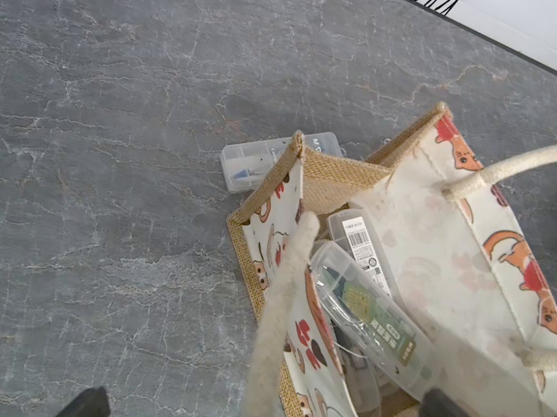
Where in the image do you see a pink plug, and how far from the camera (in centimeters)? I can't see the pink plug here.
If the end effector travels 30 cm straight along where it's pointed, does it stop short of the canvas bag @ (x=450, y=260)? No
